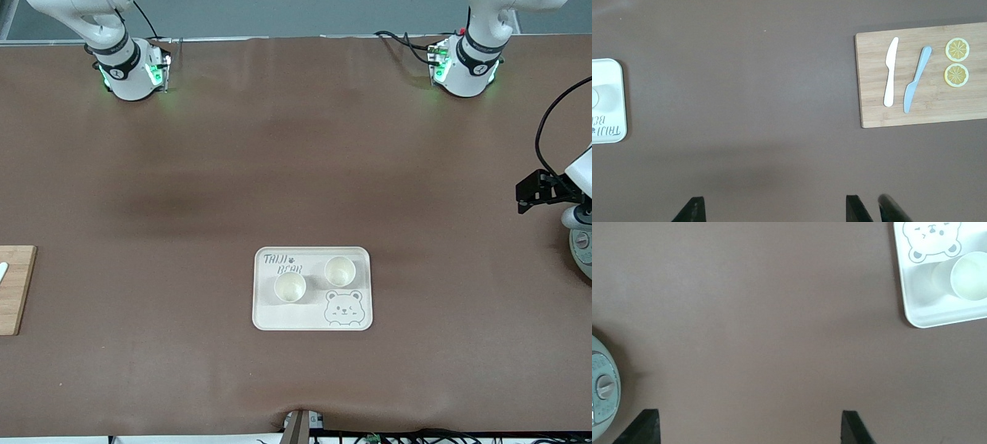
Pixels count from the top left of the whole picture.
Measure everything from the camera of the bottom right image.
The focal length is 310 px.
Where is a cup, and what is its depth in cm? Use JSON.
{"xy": [972, 276], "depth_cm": 47.1}
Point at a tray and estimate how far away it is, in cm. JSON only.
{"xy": [920, 306], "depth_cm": 55.7}
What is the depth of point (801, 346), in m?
0.577
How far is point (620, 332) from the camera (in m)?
0.586
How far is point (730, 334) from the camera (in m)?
0.579
